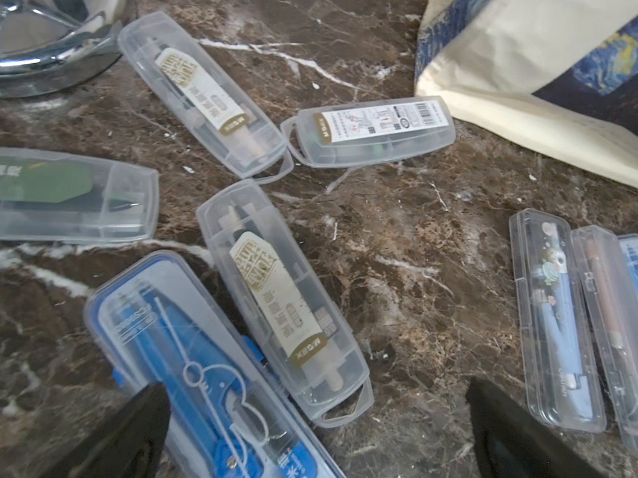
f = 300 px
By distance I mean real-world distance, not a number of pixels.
Operator: Could you work out the distance between the spot at pixel x=470, y=63 and the spot at pixel x=435, y=456? A rough figure will do. Spell it out.
Robot: twenty-four centimetres
Operator: Compare the depth of the spot at pixel x=187, y=129 and the spot at pixel x=81, y=256; which is closer to the camera?
Robot: the spot at pixel x=81, y=256
Operator: what's the gap in depth from the spot at pixel x=30, y=242 to the spot at pixel x=470, y=63
A rough figure will do. Spell it out.
Robot: five centimetres
